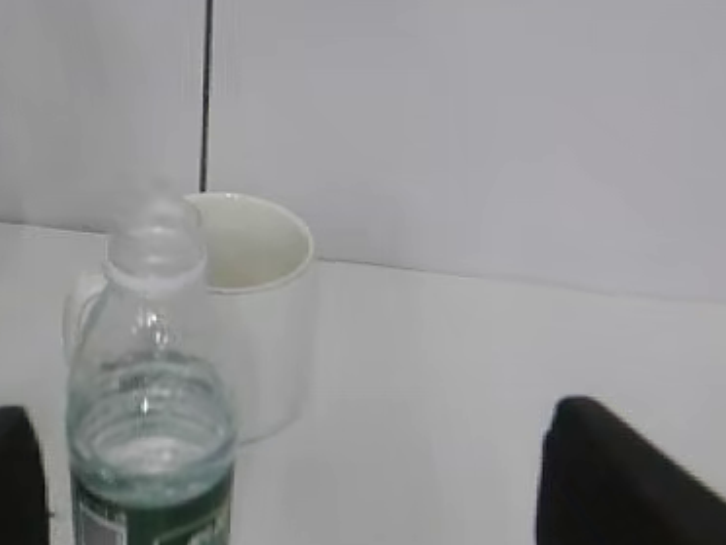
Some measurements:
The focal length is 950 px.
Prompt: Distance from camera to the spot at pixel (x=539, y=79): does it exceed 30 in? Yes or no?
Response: no

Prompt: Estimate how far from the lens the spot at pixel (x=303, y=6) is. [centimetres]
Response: around 49.2 cm

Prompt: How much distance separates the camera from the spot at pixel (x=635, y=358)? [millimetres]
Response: around 522 mm

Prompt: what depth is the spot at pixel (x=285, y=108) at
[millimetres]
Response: around 523 mm

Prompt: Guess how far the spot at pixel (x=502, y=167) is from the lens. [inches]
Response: around 21.1 in

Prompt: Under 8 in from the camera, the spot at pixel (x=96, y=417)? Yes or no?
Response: no

